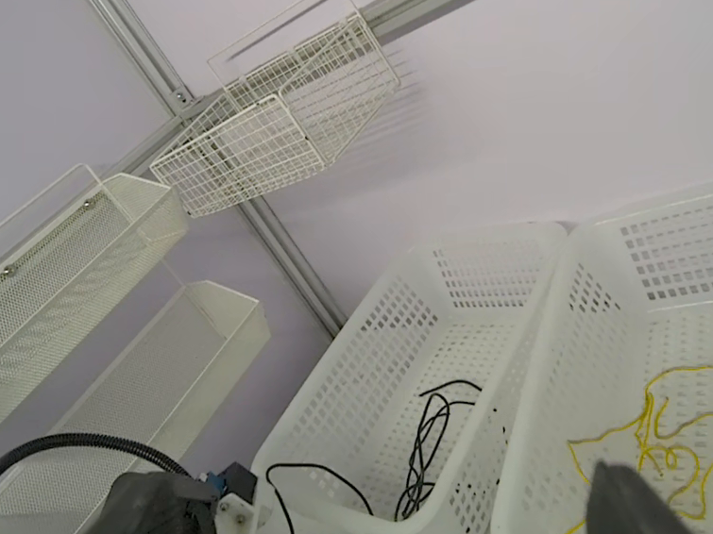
Q1. I want to know how far pixel (213, 263) is from the camera. Give it in centimeters.
A1. 95.2 cm.

Q2. Could you figure out which of pixel (322, 274) and pixel (560, 193) is farther away?
A2. Pixel (322, 274).

Q3. Can you tell me which is farther away, pixel (59, 38) or pixel (685, 432)?
A3. Pixel (59, 38).

Q4. If I drew a straight line from pixel (685, 432) to pixel (322, 274), how long would it be in centimeters?
A4. 60.1 cm.

Q5. How far does pixel (365, 167) lie from the point of view of this shot in centimeters?
A5. 81.9 cm.

Q6. Pixel (589, 127): more than 25 cm from the lens or not? Write 1 for yes and 0 for no.
A6. 1

Q7. Measure how far pixel (560, 193) and pixel (59, 38) are from each other. Give it in centimeters.
A7. 66.0 cm.

Q8. How much distance lies between pixel (213, 263) and pixel (589, 127), point to point in centimeters?
A8. 56.9 cm.

